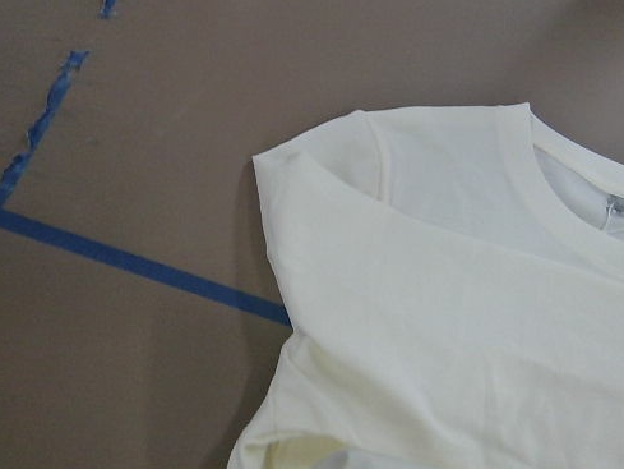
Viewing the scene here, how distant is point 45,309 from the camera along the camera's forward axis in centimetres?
30.6

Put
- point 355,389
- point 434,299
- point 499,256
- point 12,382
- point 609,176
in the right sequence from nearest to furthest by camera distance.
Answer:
1. point 12,382
2. point 355,389
3. point 434,299
4. point 499,256
5. point 609,176

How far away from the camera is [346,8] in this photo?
430mm

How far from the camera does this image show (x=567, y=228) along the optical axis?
1.344 feet

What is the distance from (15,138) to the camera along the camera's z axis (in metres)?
0.334

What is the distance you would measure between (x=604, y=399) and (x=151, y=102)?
1.091 ft

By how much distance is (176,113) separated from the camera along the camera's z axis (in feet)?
1.199

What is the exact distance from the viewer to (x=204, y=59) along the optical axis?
38.4cm

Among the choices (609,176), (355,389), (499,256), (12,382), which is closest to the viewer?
(12,382)

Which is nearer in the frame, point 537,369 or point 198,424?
point 198,424

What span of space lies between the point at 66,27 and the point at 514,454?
37.2cm

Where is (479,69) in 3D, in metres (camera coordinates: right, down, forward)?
(0.125, -0.123, 0.442)

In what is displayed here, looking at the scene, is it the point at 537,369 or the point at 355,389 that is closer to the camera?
the point at 355,389

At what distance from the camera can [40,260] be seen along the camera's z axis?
31.4 cm

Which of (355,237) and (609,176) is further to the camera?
(609,176)

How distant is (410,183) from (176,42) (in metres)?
0.178

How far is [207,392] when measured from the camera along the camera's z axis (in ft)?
1.025

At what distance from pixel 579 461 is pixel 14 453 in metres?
0.306

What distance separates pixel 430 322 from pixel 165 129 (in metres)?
0.197

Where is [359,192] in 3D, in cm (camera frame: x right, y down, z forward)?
(3.0, -2.7, 37.8)

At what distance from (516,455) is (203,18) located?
1.098 feet

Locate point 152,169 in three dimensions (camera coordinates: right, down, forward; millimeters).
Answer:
(-94, -39, 348)

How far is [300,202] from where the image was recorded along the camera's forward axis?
364mm
